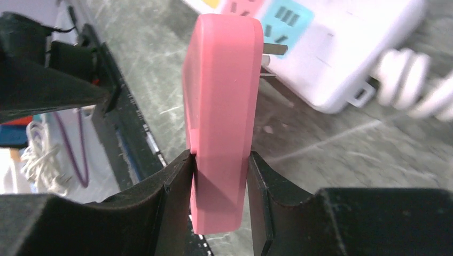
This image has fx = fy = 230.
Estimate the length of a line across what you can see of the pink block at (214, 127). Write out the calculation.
True span: about 12.7 cm
Edges: (201, 233), (228, 15)
Span in the image = sqrt((228 - 201)^2 + (233 - 15)^2) = 220 px
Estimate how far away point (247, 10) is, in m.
0.18
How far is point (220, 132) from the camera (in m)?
0.12
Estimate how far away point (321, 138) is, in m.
0.17
